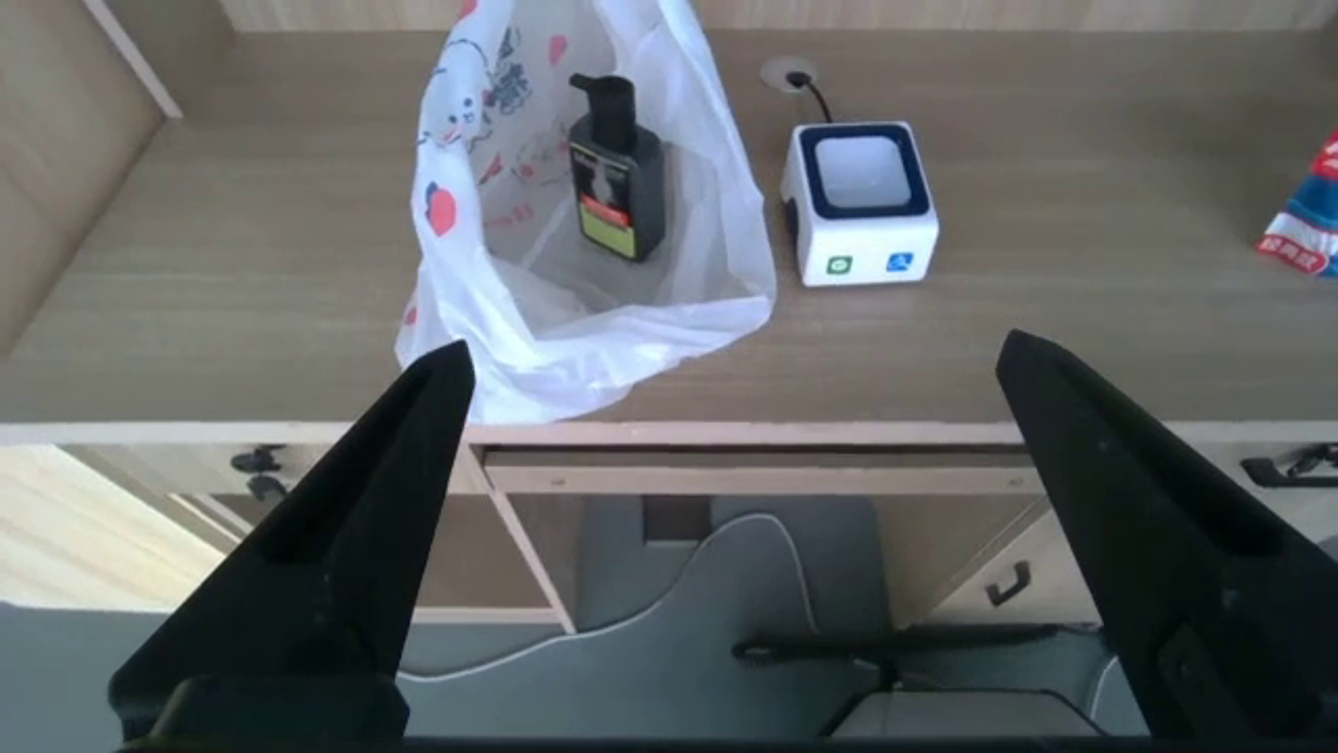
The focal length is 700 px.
the bottle depth (from camera): 0.468 m
the bottle end-to-end length: 0.134 m
depth of the bag at (578,333): 0.383 m
